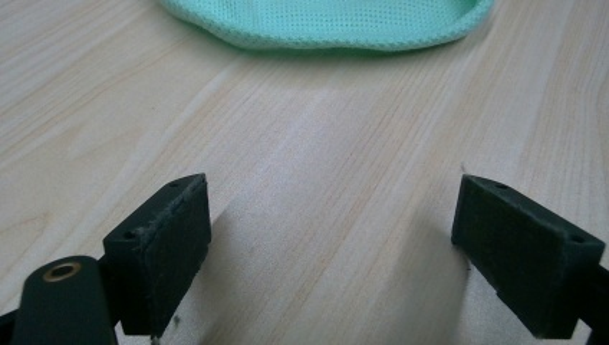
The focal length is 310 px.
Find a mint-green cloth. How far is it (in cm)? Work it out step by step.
Pixel: (388, 25)
Endpoints: (201, 25), (476, 25)
Apparent span = 476 - 201 = 275 px
Physical span ≈ 12.6 cm
Distance from the camera = focal length · physical span / apparent span = 310 · 12.6 / 275 = 14.2 cm
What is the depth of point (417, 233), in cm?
10.3
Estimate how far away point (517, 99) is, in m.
0.13
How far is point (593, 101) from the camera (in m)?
0.13
